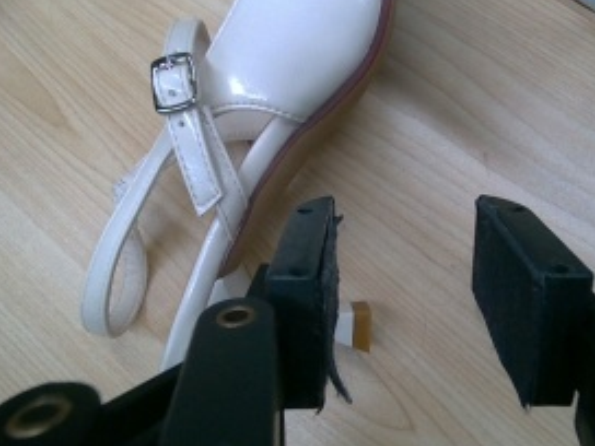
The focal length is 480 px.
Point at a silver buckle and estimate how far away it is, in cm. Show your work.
Pixel: (171, 66)
Endpoints: (154, 83), (195, 83)
Apparent size = 195 - 154 = 41 px
Actual size ~ 1.1 cm
Distance from the camera = focal length * actual size / apparent size = 480 * 1.1 / 41 = 12.9 cm
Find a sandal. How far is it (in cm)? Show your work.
Pixel: (259, 86)
Endpoints: (154, 83), (296, 168)
Apparent size = sqrt((296 - 154)**2 + (168 - 83)**2) = 165 px
Actual size ~ 5.0 cm
Distance from the camera = focal length * actual size / apparent size = 480 * 5.0 / 165 = 14.5 cm
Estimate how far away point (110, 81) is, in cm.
21.6
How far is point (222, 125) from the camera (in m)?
0.143
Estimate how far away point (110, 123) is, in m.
0.212
